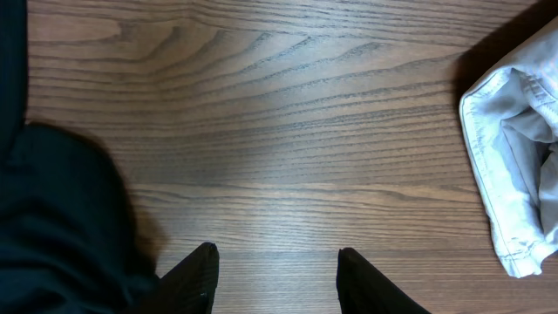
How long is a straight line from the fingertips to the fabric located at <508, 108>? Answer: about 249 mm
